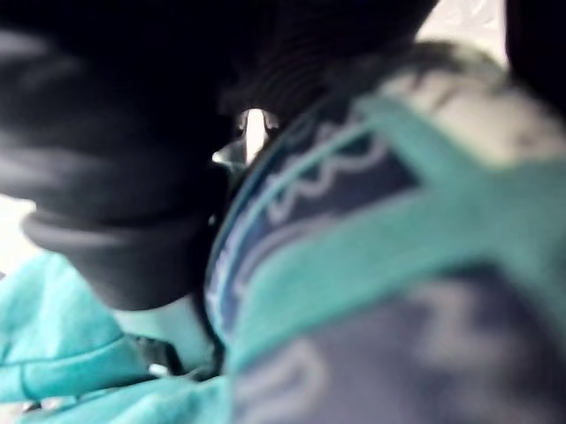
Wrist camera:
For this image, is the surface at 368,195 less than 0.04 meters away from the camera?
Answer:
no
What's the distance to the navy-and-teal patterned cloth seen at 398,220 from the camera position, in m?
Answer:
The distance between the lens and the navy-and-teal patterned cloth seen at 398,220 is 0.07 meters.
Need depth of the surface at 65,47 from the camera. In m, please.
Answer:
The depth of the surface at 65,47 is 0.07 meters.
